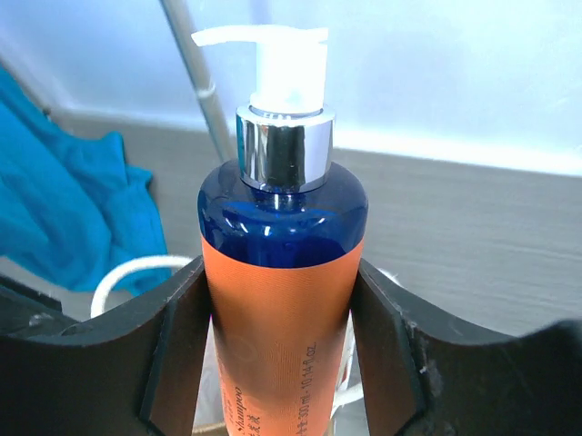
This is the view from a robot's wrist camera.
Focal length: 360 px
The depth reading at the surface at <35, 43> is 64.4 cm.
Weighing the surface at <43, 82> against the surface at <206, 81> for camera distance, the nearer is the surface at <206, 81>.
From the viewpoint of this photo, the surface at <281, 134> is 9.6 cm away.
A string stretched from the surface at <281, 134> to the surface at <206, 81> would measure 30.9 cm.
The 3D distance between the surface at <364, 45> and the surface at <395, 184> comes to 22.1 cm.
